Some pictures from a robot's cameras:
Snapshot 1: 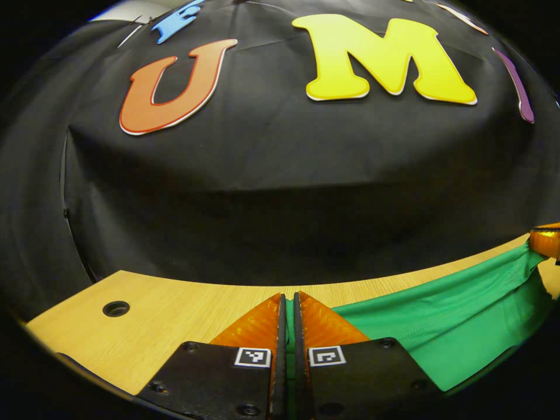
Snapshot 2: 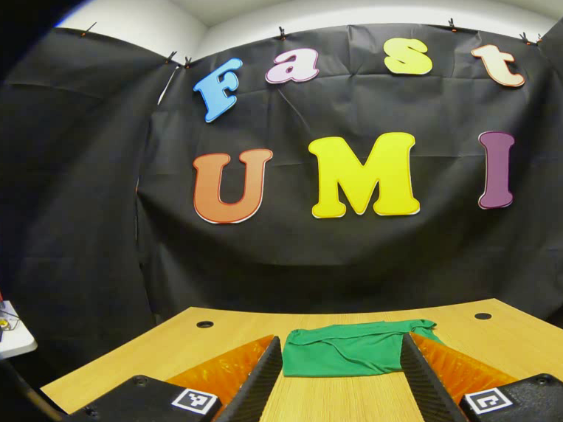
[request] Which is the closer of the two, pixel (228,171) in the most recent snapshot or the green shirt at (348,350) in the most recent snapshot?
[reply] That would be the green shirt at (348,350) in the most recent snapshot.
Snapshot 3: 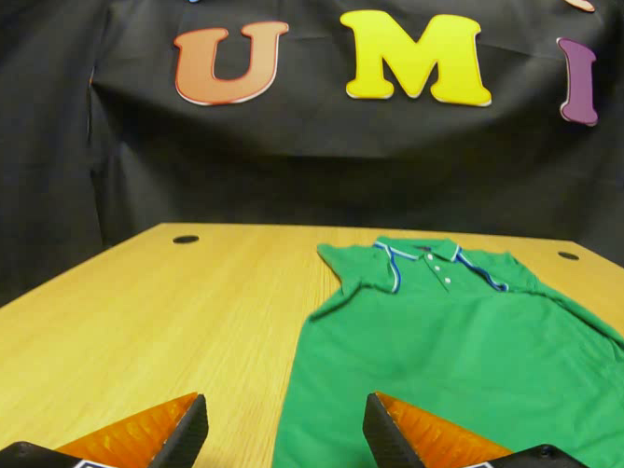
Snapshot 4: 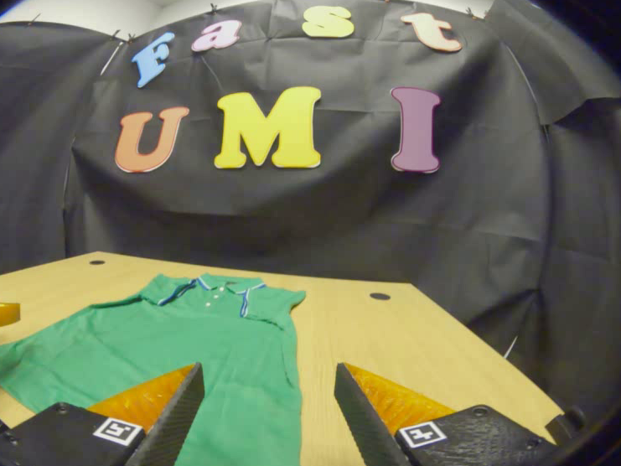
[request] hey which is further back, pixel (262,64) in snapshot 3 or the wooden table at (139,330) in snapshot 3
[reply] Pixel (262,64) in snapshot 3 is the farther one.
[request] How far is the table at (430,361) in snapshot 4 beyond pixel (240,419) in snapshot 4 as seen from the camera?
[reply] Depth difference is 13.8 cm.
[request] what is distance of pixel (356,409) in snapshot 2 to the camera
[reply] Maybe 21.9 cm.
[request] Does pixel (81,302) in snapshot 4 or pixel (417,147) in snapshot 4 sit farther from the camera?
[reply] Pixel (417,147) in snapshot 4 is the more distant one.
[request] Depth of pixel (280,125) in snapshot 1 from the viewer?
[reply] 27.3 cm.
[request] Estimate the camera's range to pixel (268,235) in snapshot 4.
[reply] About 83.7 cm from the camera.
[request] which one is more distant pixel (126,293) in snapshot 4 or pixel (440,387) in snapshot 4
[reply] Pixel (126,293) in snapshot 4, by depth.
